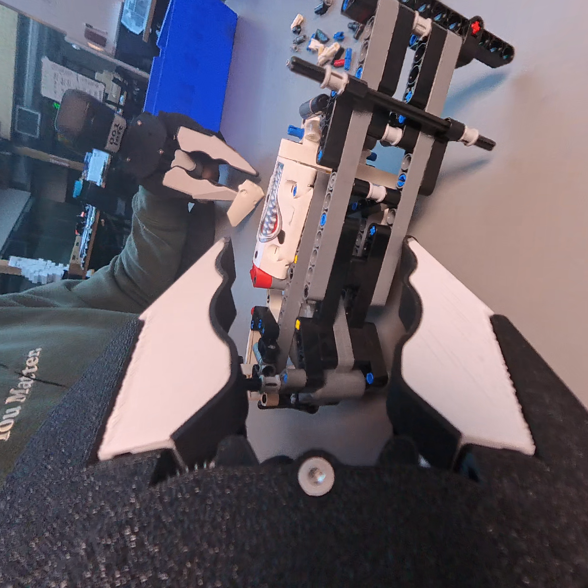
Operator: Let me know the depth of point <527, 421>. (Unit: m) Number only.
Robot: 0.062
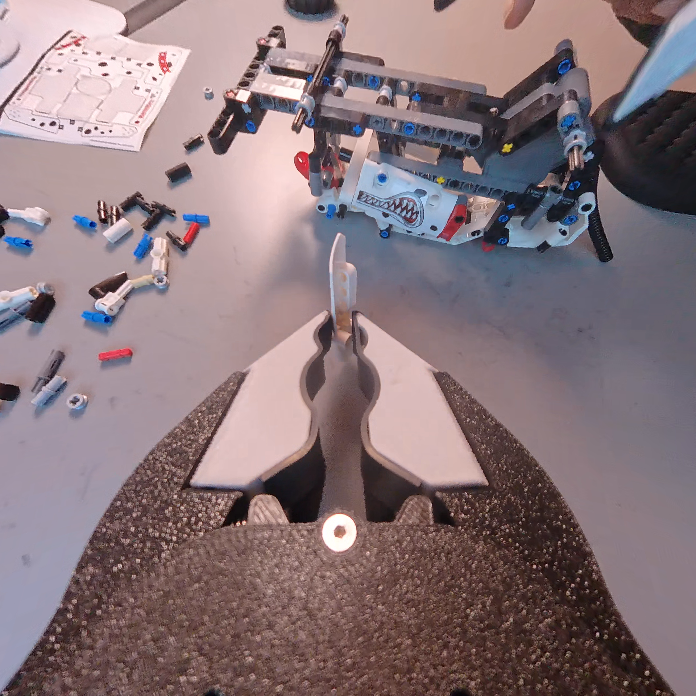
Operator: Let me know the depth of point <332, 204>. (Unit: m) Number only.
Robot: 0.193
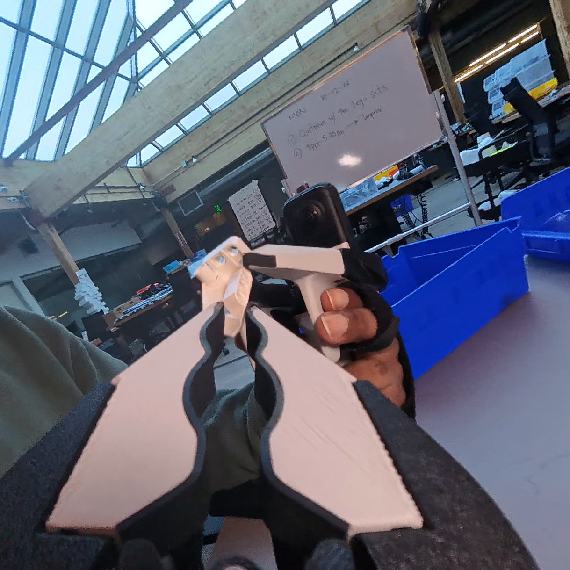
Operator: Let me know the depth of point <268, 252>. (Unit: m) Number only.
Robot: 0.174
